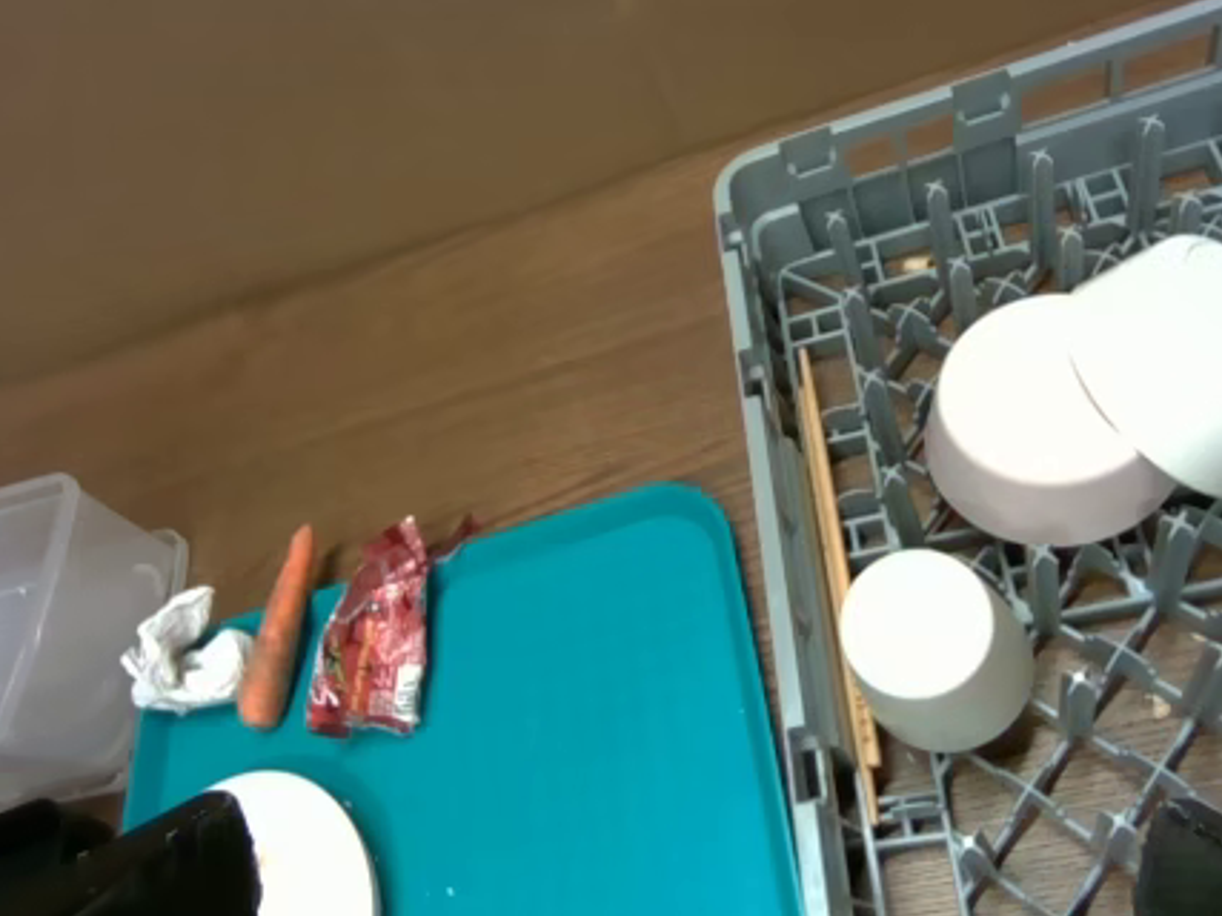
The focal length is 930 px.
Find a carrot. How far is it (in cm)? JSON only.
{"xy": [279, 636], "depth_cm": 57.9}
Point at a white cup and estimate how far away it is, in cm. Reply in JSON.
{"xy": [934, 636], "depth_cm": 33.7}
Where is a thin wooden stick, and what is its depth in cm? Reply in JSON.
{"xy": [805, 370], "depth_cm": 53.8}
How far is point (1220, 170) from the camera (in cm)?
51.7
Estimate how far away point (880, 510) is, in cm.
48.9
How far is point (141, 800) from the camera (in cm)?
57.7
